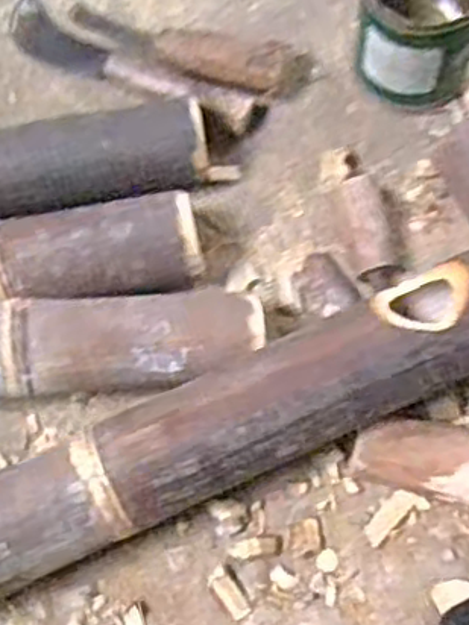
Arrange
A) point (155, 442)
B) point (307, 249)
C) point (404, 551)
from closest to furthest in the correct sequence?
point (155, 442) → point (404, 551) → point (307, 249)

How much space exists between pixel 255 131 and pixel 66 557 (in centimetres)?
38.3

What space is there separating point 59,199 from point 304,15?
282 millimetres

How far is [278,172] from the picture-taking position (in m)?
0.775

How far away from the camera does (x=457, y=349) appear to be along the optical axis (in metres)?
0.613

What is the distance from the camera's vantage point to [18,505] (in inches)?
23.86

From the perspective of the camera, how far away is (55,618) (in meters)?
0.667

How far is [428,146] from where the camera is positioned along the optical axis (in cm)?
77.2

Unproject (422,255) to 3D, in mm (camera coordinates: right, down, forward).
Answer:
(156, -47, 748)

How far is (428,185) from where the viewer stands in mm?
763

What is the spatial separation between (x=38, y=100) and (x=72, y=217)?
0.169 metres

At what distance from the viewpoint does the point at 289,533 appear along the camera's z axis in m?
0.681

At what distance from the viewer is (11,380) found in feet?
2.095

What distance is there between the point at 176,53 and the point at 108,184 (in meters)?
0.123

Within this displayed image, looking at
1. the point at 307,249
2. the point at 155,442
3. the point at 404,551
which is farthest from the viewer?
the point at 307,249

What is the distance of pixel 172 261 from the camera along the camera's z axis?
68.1 centimetres

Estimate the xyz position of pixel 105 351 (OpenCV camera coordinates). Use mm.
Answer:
(-91, 28, 644)

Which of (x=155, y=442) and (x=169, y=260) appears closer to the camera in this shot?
(x=155, y=442)

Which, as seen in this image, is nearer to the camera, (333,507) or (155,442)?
(155,442)

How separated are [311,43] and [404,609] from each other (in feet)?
1.591

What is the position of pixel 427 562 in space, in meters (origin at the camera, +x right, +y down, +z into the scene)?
(0.146, 0.190, 0.671)

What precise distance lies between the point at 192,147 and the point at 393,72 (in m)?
0.176

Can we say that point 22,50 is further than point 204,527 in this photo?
Yes
